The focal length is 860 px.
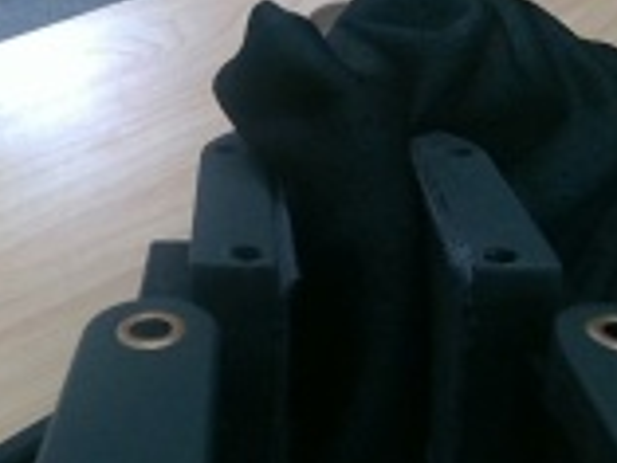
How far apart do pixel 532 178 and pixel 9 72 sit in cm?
34.2

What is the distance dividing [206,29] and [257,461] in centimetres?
36.5

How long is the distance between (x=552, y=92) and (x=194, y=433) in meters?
0.073

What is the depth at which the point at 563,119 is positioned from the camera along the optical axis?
0.114 metres

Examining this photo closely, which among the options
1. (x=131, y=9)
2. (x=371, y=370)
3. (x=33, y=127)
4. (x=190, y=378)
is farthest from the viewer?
(x=131, y=9)

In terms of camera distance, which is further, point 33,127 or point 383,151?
point 33,127

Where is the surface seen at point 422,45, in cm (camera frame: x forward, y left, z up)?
(10.8, -1.4, 2.4)

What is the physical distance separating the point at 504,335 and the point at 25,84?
0.357 metres

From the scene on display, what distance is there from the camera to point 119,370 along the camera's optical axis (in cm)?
6.6

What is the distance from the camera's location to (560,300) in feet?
0.253

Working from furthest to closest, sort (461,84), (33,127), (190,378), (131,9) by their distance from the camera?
(131,9) → (33,127) → (461,84) → (190,378)

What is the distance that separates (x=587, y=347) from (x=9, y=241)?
0.295 meters

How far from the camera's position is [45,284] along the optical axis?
317 millimetres

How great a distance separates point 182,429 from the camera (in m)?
0.061

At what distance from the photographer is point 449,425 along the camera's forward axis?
0.082 m

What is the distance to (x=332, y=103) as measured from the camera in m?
0.095

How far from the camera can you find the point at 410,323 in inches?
3.48

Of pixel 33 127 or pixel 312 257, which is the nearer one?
pixel 312 257

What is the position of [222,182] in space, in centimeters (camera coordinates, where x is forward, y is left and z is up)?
(9.2, 0.9, 0.5)

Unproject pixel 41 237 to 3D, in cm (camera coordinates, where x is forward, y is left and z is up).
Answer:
(33.2, 10.5, -0.2)

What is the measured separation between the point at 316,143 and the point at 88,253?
0.820 feet

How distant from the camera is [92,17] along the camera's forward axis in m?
0.427

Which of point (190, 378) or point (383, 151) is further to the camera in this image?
point (383, 151)
